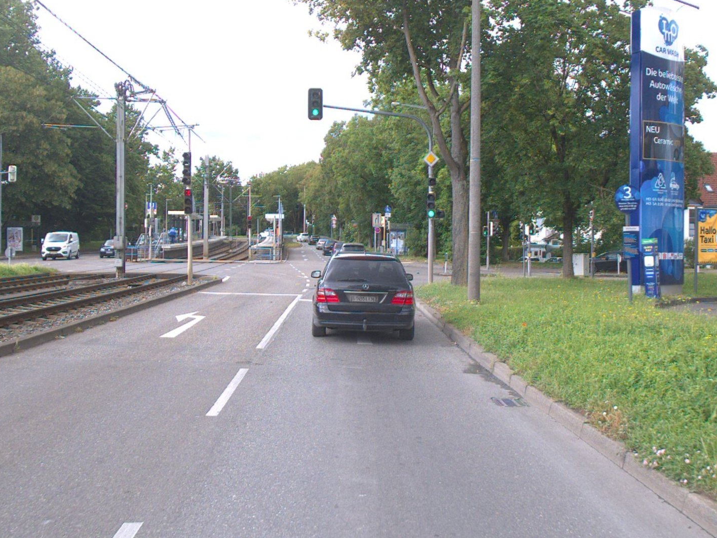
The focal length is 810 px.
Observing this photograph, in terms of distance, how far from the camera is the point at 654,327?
424 inches

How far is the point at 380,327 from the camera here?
12930 millimetres

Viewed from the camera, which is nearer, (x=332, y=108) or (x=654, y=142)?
(x=654, y=142)

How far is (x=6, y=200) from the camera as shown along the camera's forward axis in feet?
235

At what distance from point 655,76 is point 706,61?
6590 millimetres

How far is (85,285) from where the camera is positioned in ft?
90.4

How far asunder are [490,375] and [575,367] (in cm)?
212

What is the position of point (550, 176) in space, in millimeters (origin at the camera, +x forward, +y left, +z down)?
(28413, -6706, -3081)

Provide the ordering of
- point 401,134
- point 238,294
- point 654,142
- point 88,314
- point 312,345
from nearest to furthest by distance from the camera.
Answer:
point 312,345, point 88,314, point 654,142, point 238,294, point 401,134

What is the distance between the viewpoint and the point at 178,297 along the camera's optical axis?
22.1 metres

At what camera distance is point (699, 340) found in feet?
30.3

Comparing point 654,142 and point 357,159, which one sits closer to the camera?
point 654,142

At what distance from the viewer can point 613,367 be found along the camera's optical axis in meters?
7.99

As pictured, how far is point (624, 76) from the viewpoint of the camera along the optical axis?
26279 millimetres

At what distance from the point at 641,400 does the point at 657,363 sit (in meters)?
1.15

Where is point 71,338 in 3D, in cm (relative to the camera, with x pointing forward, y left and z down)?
(1294, 458, 107)

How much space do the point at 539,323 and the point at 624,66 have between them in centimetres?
1710

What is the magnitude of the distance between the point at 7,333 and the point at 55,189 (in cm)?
6667

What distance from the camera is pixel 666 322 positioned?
11675 millimetres

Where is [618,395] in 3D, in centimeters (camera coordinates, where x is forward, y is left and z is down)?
(714, -227, 106)

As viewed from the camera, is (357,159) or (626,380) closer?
(626,380)

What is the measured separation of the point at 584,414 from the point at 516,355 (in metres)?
3.31

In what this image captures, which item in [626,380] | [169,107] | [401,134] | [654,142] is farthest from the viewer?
[401,134]
